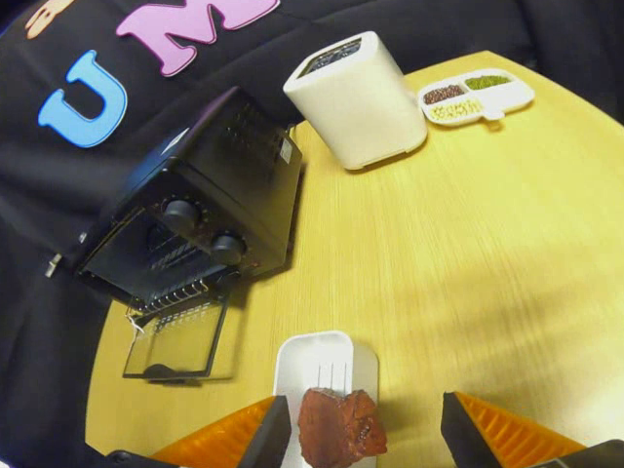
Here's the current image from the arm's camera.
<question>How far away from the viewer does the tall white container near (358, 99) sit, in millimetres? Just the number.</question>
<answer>325</answer>
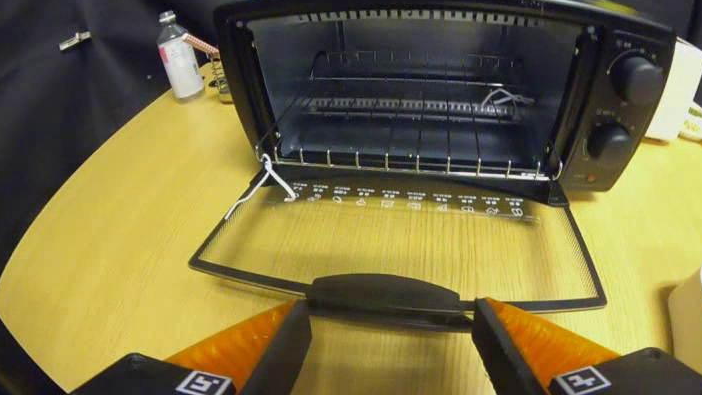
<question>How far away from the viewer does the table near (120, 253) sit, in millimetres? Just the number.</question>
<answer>285</answer>
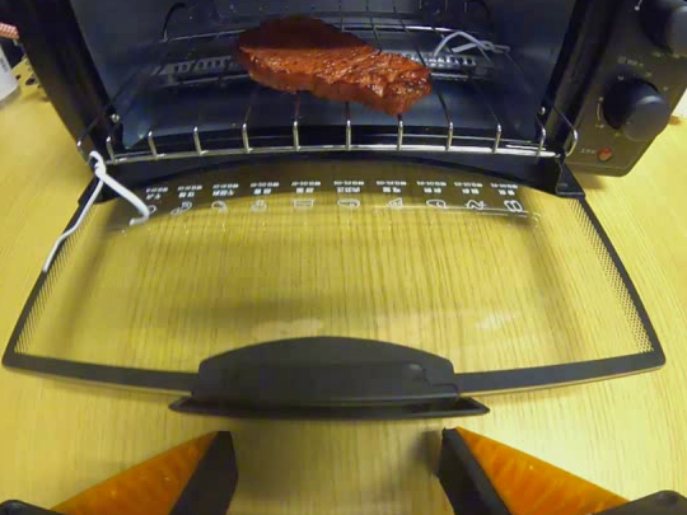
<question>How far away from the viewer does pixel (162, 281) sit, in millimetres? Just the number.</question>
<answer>196</answer>
